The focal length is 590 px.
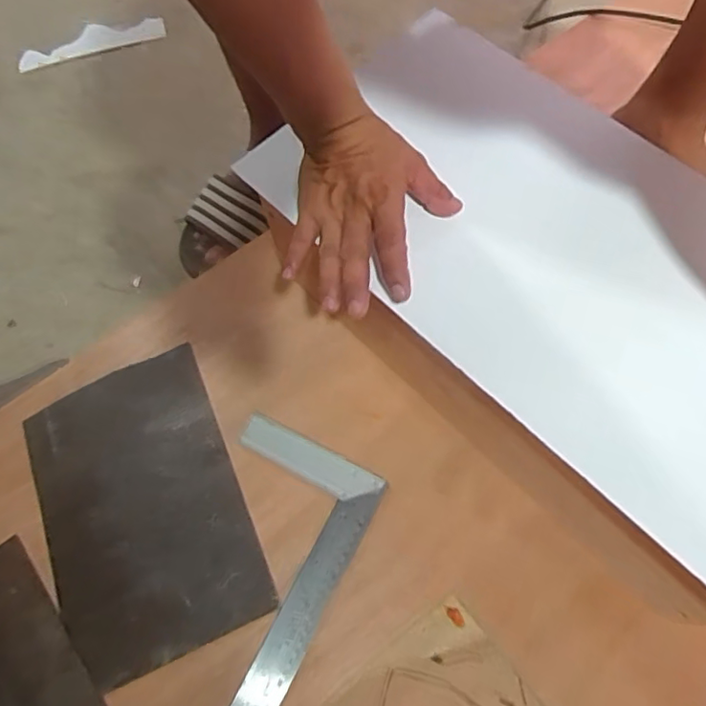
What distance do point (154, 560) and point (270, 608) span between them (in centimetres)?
12.5

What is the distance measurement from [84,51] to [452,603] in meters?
1.012

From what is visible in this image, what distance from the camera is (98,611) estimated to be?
564 millimetres

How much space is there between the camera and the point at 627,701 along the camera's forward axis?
0.517 metres

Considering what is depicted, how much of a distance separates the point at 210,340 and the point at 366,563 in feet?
0.964

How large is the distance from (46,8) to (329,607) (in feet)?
3.820

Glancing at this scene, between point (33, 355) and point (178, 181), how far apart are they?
32.7cm

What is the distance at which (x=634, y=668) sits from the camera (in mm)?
521

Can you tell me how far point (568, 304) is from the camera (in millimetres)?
483

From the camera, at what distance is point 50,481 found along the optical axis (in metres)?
0.615

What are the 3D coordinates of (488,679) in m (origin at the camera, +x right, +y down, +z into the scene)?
(0.127, 0.305, 0.552)

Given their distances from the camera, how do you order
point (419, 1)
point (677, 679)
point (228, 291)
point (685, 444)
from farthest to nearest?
point (419, 1) > point (228, 291) > point (677, 679) > point (685, 444)

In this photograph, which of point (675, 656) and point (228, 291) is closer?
point (675, 656)

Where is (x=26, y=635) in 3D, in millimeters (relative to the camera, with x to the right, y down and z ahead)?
(-314, 272, 567)

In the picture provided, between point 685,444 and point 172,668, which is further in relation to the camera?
point 172,668

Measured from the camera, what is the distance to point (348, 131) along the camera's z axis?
45.7 cm

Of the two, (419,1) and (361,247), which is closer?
(361,247)

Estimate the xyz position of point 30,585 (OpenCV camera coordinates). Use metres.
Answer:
(-0.320, 0.231, 0.585)

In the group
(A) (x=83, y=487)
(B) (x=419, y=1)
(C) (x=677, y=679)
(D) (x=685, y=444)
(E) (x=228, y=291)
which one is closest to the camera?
(D) (x=685, y=444)

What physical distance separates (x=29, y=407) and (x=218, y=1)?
0.488m

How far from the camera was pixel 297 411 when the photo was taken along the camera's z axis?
2.069 feet

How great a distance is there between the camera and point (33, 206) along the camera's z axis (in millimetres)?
886

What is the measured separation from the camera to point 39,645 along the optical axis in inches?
22.17
